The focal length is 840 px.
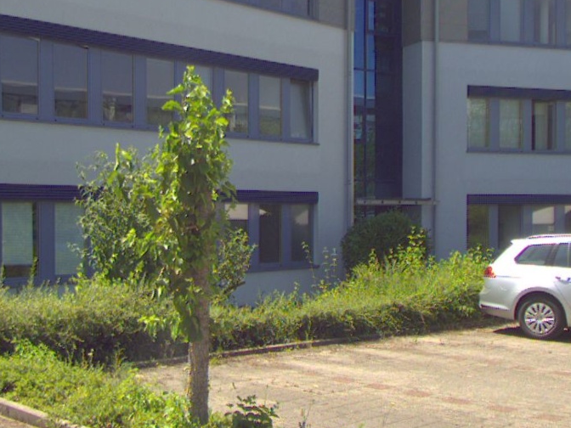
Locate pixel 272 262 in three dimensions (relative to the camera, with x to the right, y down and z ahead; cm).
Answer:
(-39, 121, 2198)

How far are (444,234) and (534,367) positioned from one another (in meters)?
16.8

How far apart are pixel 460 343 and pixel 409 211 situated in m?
11.3

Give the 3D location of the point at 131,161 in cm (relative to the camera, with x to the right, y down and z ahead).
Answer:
(-95, -31, 508)

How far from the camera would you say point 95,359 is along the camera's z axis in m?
8.28

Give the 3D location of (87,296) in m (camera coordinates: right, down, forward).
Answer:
(-1.92, 0.78, 8.04)

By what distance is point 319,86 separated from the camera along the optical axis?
23.3m

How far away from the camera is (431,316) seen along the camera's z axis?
13227 mm

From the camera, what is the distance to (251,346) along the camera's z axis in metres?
9.72

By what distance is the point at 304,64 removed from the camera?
22691 mm

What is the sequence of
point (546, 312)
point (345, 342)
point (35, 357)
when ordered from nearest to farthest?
point (35, 357), point (345, 342), point (546, 312)

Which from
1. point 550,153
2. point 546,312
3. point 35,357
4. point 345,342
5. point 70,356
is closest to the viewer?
point 35,357

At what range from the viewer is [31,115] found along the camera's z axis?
16.5 m

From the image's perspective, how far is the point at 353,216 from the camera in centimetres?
2417

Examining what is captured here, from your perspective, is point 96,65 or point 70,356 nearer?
point 70,356

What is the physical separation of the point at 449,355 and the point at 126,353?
3.84m

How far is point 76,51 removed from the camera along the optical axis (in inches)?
689

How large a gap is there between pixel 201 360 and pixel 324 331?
2709 millimetres

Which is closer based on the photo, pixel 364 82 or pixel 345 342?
pixel 345 342

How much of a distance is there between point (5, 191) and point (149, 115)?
14.6 ft

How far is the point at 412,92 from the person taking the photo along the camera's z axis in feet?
87.2

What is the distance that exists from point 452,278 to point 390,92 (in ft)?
46.7

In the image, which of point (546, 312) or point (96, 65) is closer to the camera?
point (546, 312)
